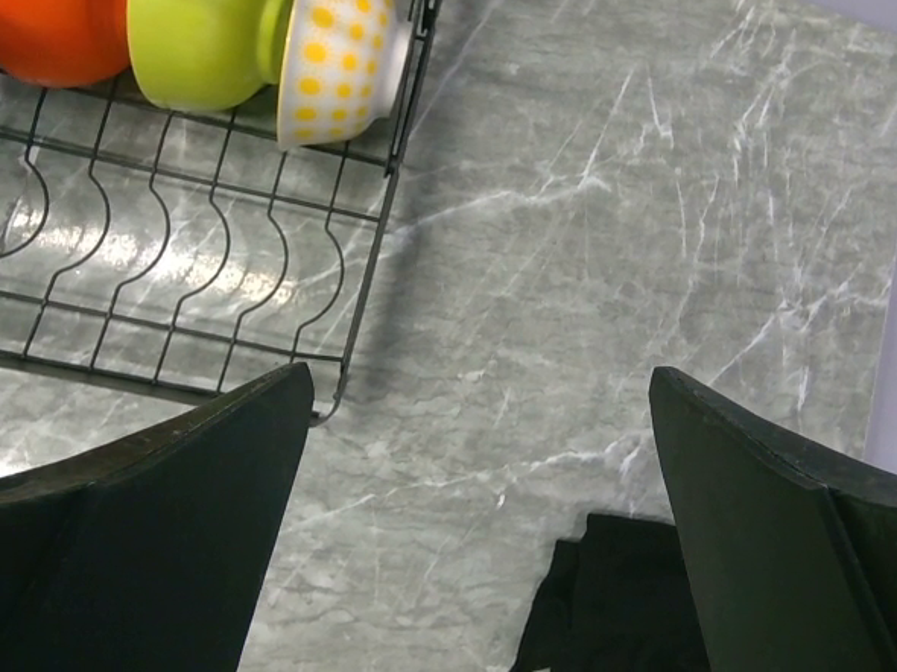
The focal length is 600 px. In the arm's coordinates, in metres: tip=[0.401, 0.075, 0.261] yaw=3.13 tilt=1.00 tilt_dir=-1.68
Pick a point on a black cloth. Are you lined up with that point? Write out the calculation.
Black cloth: pixel (624, 596)
Going straight down, the gripper lands at: (436, 376)
Gap right in the picture ≈ 0.119 m
Gap up in the picture ≈ -0.140 m
Picture right, in the arm's axes = (cos(yaw), sin(yaw)) = (cos(3.13), sin(3.13)) = (-1.000, 0.012)
Picture up, in the arm's axes = (-sin(yaw), cos(yaw)) = (-0.012, -1.000)
Move = gap right · picture right + gap up · picture up = 0.119 · (-1.000, 0.012) + (-0.140) · (-0.012, -1.000) = (-0.117, 0.141) m
New position = tip + move = (0.401, 0.075) + (-0.117, 0.141) = (0.284, 0.216) m
Distance to move = √((-0.117)² + 0.141²) = 0.183 m
Lined up (within 0.02 m)? 0.183 ≥ 0.02, so no
